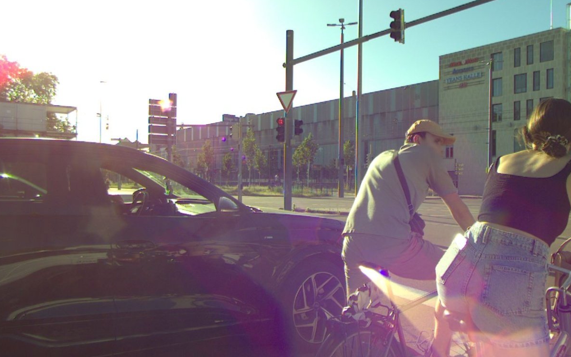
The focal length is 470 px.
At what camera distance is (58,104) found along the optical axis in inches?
1852

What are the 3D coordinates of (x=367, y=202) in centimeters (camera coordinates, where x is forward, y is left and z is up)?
(254, -43, -12)

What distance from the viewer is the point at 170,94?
3287 cm

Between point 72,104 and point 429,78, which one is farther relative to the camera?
point 429,78

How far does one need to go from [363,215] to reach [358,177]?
0.22 metres

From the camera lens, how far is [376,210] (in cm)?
248

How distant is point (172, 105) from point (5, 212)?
31.3 meters

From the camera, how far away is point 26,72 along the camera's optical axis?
6219 centimetres

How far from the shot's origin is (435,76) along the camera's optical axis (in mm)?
75583

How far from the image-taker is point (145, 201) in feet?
15.7

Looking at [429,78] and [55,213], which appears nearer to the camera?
[55,213]

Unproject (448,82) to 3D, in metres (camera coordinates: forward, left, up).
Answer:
(73.37, -24.99, 14.21)

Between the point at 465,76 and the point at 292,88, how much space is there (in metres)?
62.3

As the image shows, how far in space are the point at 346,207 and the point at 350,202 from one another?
4 centimetres

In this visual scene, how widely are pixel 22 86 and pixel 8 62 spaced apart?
5.53 m

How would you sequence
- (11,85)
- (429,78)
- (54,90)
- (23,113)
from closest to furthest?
(23,113) < (11,85) < (54,90) < (429,78)

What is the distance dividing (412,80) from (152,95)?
56396mm

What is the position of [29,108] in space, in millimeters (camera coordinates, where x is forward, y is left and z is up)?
(44180, 24580, 6443)

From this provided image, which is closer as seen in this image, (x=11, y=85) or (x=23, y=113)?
(x=23, y=113)

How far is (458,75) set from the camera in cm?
7190

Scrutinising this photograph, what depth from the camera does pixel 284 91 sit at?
1626 centimetres

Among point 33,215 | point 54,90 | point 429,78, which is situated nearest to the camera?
point 33,215

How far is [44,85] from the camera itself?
208 feet
